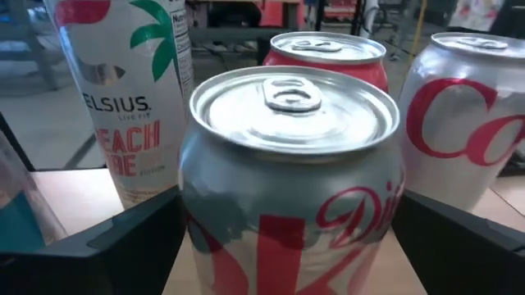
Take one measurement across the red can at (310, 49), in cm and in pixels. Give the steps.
True span: about 5.3 cm
Edge pixels: (270, 41), (383, 66)
Span in pixels = sqrt((383 - 270)^2 + (66 - 41)^2) = 116 px
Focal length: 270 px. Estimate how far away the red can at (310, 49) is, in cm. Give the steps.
Distance = focal length * true span / span in pixels = 270 * 5.3 / 116 = 12.3 cm
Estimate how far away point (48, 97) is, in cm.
243.7
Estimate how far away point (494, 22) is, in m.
3.11
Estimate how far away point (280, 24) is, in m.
2.75
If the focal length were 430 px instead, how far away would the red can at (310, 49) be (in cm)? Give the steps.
Distance = focal length * true span / span in pixels = 430 * 5.3 / 116 = 19.6 cm
